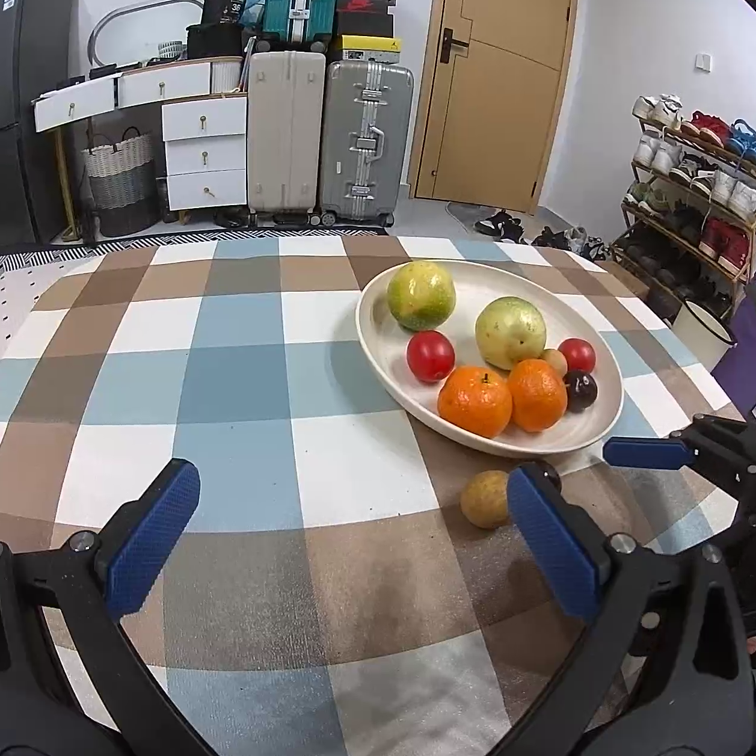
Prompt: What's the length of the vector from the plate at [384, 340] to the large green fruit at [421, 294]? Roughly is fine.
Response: Between the plate at [384, 340] and the large green fruit at [421, 294], the distance is 2 inches.

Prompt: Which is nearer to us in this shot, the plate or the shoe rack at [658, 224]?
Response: Of the plate and the shoe rack at [658, 224], the lower depth value goes to the plate.

